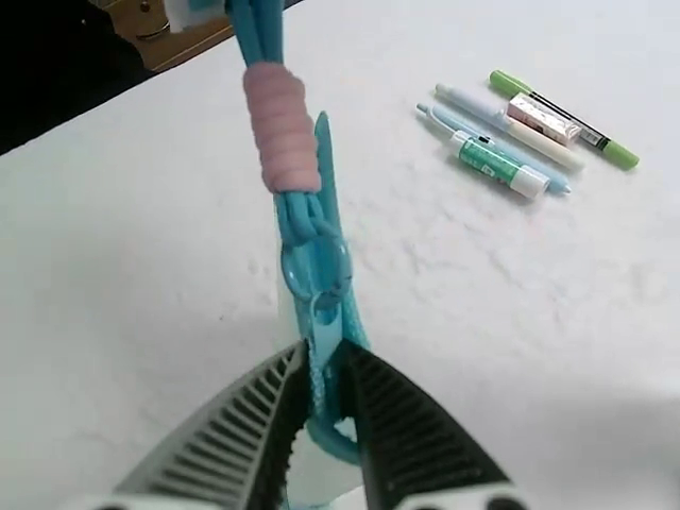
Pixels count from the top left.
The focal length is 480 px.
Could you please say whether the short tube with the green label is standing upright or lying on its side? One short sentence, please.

It is lying on its side.

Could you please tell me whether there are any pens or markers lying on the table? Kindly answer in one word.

Yes

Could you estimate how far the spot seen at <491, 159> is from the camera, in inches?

12.5 in

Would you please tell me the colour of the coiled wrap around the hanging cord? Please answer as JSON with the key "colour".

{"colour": "pink"}

